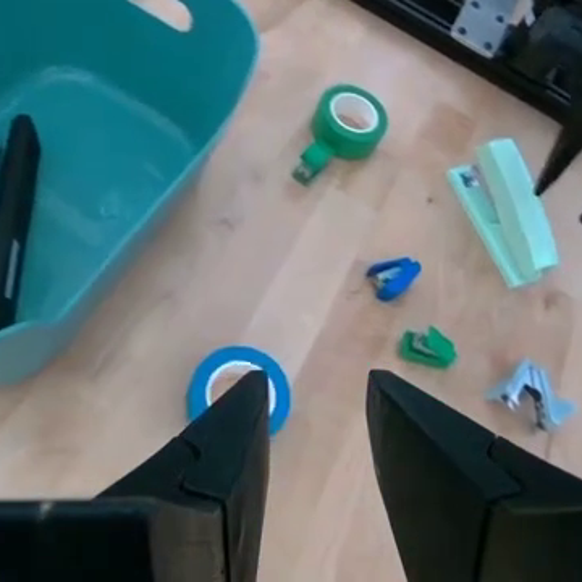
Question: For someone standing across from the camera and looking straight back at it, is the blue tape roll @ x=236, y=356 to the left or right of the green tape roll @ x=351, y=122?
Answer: Right

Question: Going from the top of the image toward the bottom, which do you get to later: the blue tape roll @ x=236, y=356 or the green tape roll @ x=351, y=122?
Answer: The blue tape roll

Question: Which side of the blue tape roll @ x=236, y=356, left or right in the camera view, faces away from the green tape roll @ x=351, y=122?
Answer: Left

